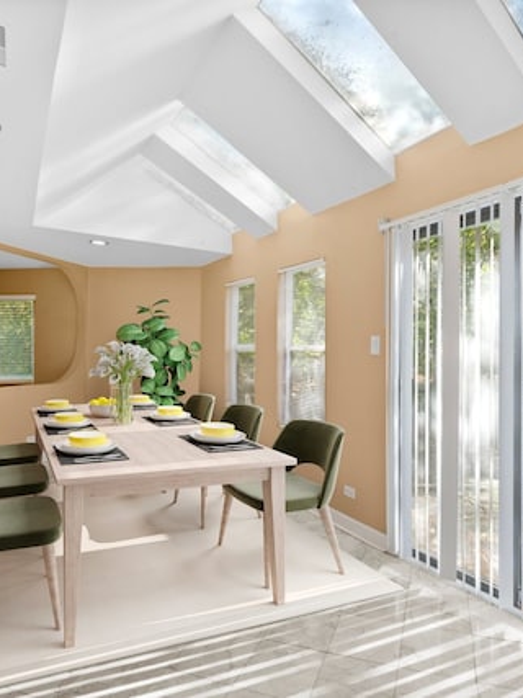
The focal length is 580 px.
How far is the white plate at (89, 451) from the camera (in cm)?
259.4
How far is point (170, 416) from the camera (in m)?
3.743
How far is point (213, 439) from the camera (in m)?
2.930
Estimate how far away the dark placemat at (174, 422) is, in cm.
369.5
